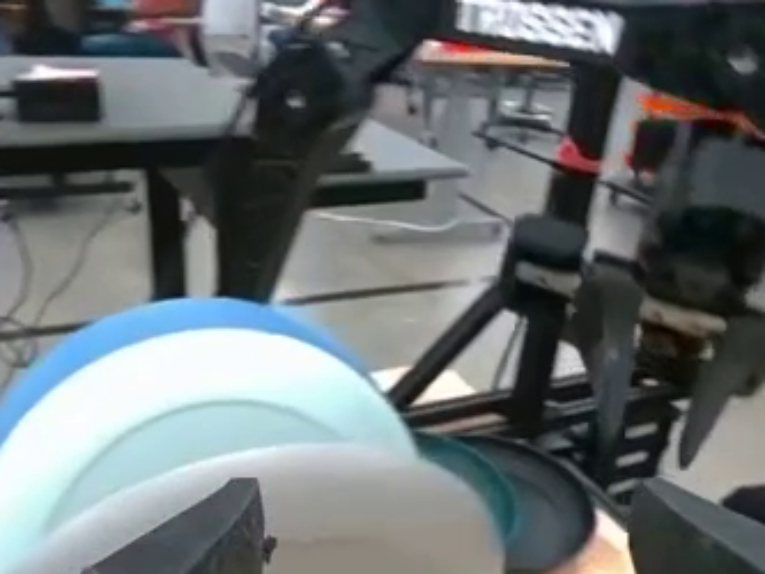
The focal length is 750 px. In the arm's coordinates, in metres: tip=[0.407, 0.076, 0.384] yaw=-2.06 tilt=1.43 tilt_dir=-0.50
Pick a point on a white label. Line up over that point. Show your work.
White label: at (573, 28)
Spot straight below the gripper: below the image
Gap right in the image ≈ 0.084 m
Gap up in the image ≈ 0.354 m
Image right, in the arm's axes = (cos(yaw), sin(yaw)) = (cos(-2.06), sin(-2.06)) = (-0.470, -0.883)
Image up, in the arm's axes = (-sin(yaw), cos(yaw)) = (0.883, -0.470)
Move = gap right · image right + gap up · image up = 0.084 · (-0.470, -0.883) + 0.354 · (0.883, -0.470) = (0.273, -0.241) m
Goal = tip + move = (0.407, 0.076) + (0.273, -0.241) = (0.680, -0.165) m
Distance to move = √(0.273² + (-0.241)²) = 0.364 m
Lined up to begin with (within 0.02 m)? 0.364 ≥ 0.02, so no
